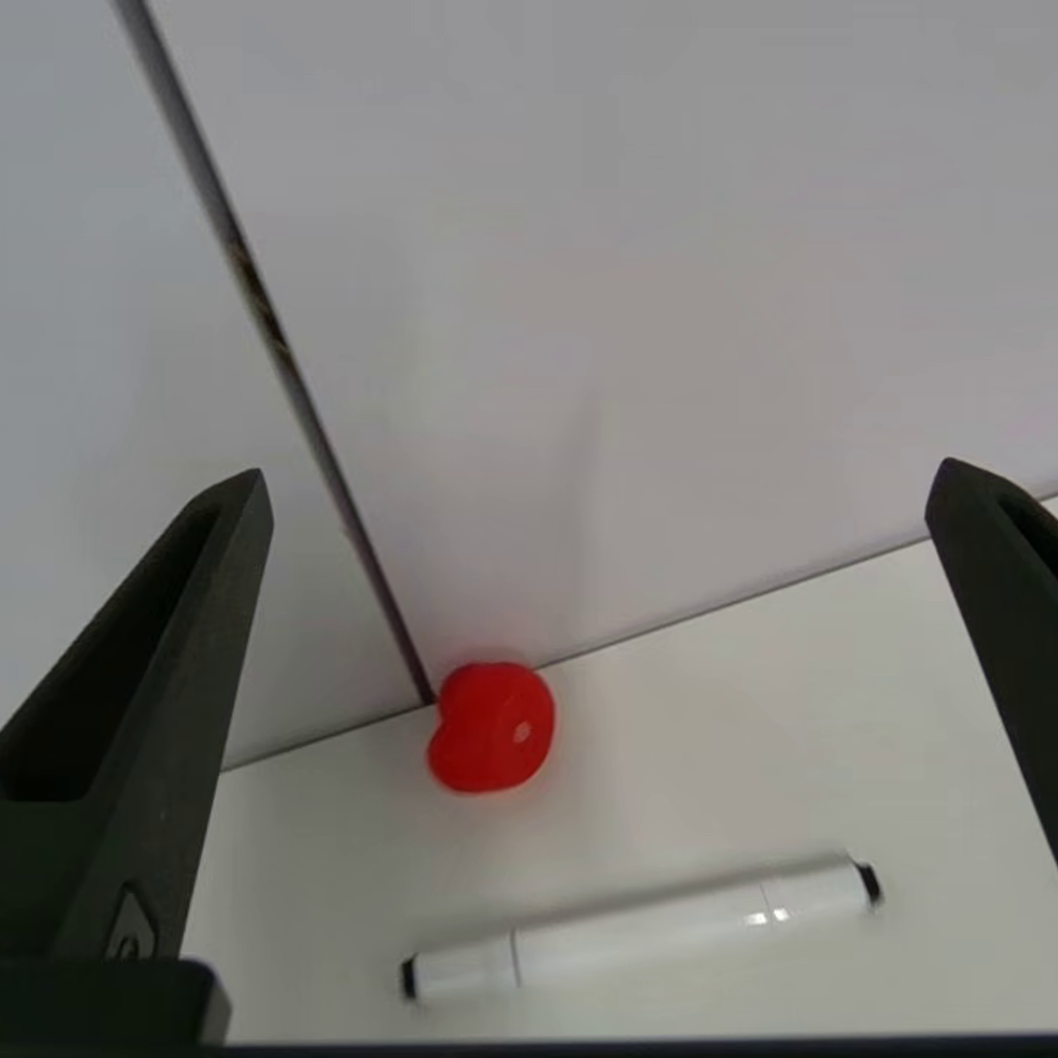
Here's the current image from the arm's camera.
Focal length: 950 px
[request] width of the duck? Give it in cm.
[reply] 4.3
[request] what depth is the duck at
Give it in cm.
[reply] 34.4
